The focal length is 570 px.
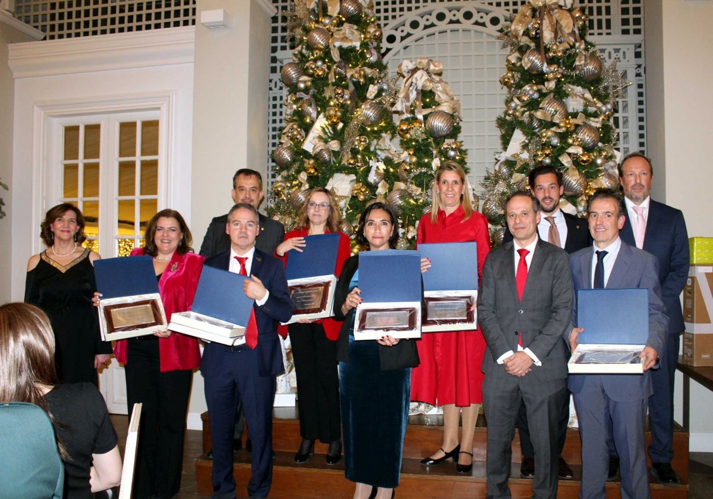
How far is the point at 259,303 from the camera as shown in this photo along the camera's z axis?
2.99 metres

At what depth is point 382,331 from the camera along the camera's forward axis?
2.70 metres

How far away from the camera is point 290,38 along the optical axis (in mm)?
5543

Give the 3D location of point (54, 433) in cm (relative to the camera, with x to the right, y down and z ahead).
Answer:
(-70, 43, 131)

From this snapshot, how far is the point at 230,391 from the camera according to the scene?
3.12m

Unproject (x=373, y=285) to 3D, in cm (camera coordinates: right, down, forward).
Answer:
(8, 18, 281)

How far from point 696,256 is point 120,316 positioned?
3822 mm

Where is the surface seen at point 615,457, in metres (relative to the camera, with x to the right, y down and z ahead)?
(1.53, 1.23, 3.35)

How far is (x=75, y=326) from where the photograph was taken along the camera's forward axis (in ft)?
11.9

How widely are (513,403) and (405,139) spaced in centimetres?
233

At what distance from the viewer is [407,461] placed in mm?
3541

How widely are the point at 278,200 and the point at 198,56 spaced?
1.64 meters

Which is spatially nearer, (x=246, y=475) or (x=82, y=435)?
(x=82, y=435)

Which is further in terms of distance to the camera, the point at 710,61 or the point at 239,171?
the point at 710,61

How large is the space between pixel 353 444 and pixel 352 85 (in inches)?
119

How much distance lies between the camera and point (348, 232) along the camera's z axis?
4.35 meters

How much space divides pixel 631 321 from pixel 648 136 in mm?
2898

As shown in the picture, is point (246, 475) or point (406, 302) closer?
point (406, 302)

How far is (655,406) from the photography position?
3387mm

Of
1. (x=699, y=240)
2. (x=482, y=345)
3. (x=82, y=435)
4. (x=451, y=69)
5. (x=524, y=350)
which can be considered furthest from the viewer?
(x=451, y=69)

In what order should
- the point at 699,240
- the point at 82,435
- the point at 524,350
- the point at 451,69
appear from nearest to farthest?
the point at 82,435 → the point at 524,350 → the point at 699,240 → the point at 451,69

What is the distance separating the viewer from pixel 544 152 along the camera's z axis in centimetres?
434

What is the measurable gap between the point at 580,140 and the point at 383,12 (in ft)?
7.98
